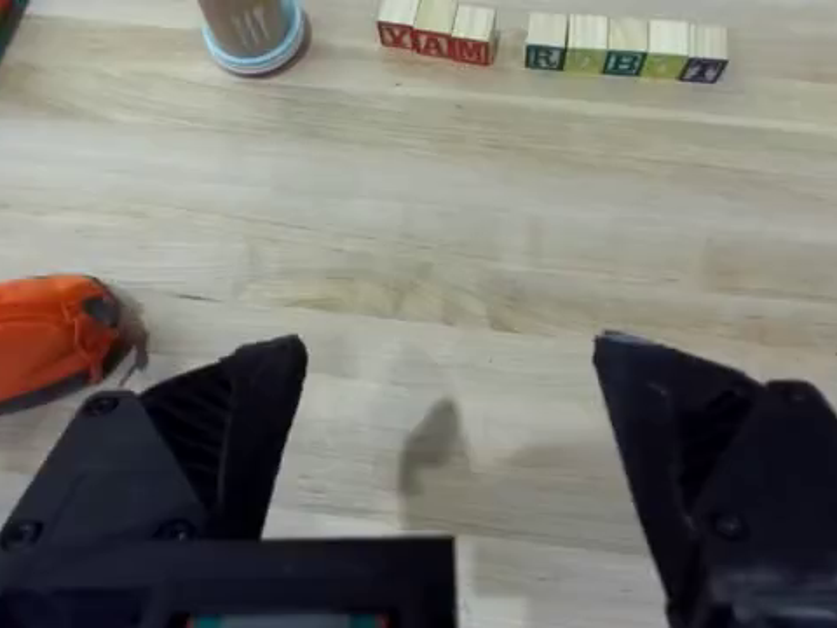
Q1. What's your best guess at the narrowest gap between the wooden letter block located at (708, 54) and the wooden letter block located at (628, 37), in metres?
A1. Roughly 0.030 m.

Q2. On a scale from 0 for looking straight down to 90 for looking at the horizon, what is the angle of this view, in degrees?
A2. Roughly 16°.

